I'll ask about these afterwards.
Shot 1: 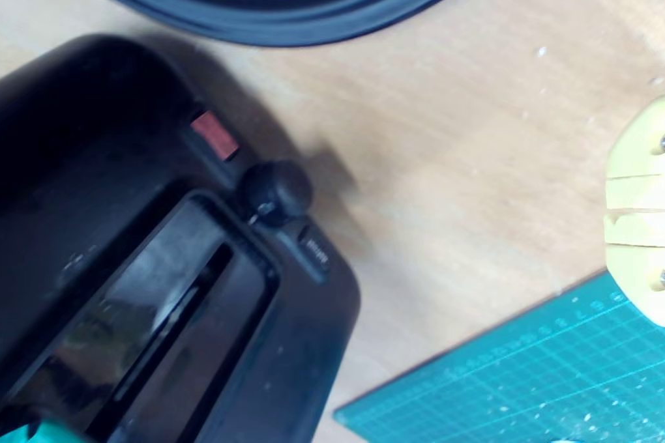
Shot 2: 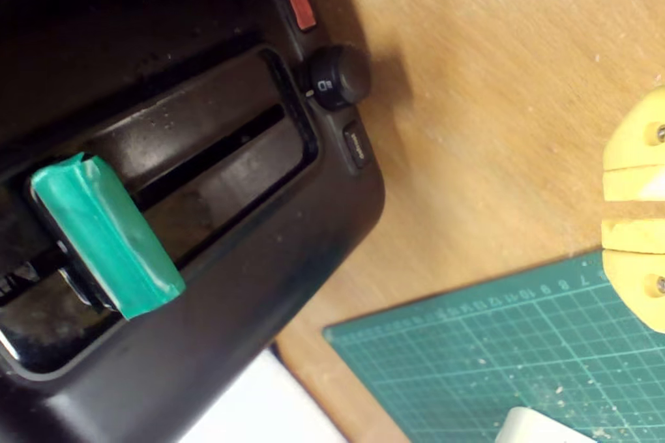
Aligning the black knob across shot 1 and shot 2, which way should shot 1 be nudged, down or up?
up

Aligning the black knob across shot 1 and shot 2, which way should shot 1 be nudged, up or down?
up

